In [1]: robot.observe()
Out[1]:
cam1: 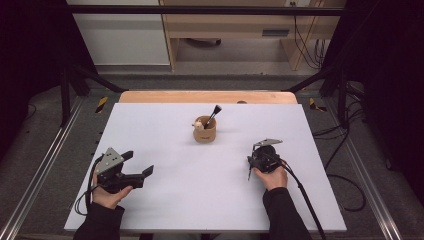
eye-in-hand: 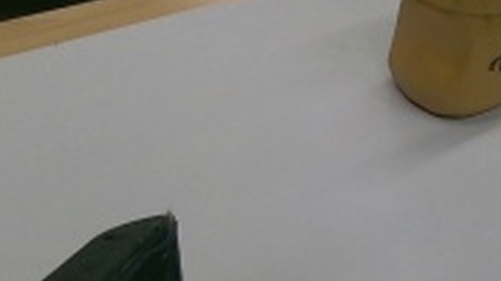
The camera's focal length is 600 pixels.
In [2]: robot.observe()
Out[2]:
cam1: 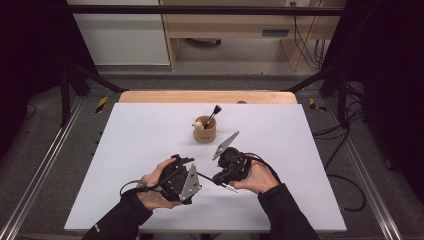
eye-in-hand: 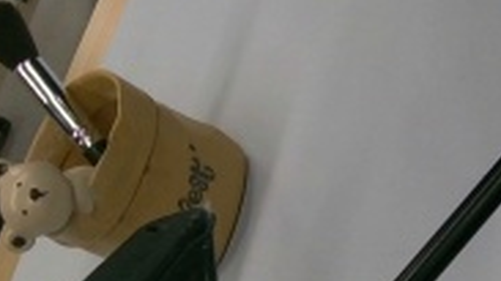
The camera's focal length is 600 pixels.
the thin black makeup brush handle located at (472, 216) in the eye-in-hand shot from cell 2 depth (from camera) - 105 mm.
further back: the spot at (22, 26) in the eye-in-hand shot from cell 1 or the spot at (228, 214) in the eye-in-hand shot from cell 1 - The spot at (22, 26) in the eye-in-hand shot from cell 1.
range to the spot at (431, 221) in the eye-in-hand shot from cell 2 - 221 mm.
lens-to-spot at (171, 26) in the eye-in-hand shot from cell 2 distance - 425 mm.
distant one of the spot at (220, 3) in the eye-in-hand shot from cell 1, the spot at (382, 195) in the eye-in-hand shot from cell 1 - The spot at (220, 3) in the eye-in-hand shot from cell 1.
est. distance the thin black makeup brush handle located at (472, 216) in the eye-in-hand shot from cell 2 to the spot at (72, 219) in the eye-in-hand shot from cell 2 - 183 mm.
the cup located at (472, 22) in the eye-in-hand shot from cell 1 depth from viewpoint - 279 mm.
